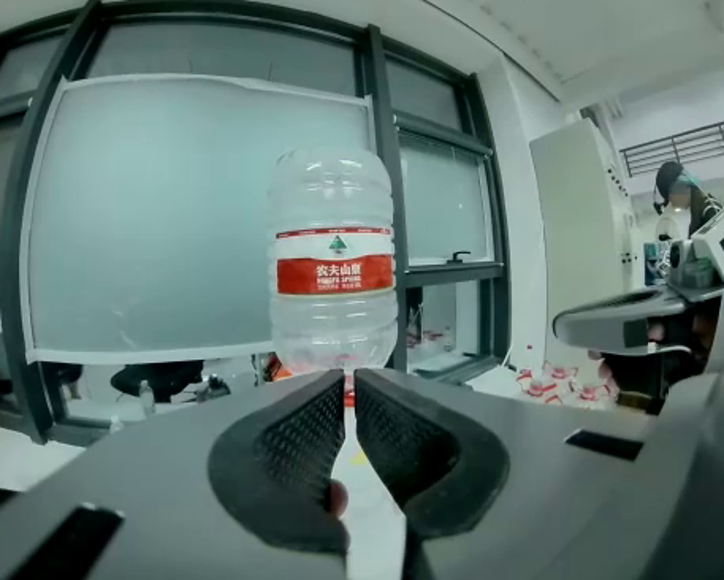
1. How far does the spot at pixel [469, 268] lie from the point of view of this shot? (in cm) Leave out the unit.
131.9
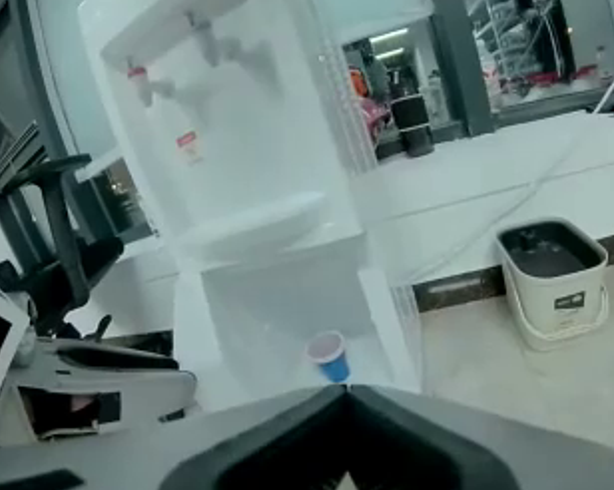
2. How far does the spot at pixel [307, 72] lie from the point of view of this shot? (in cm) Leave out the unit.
27.5
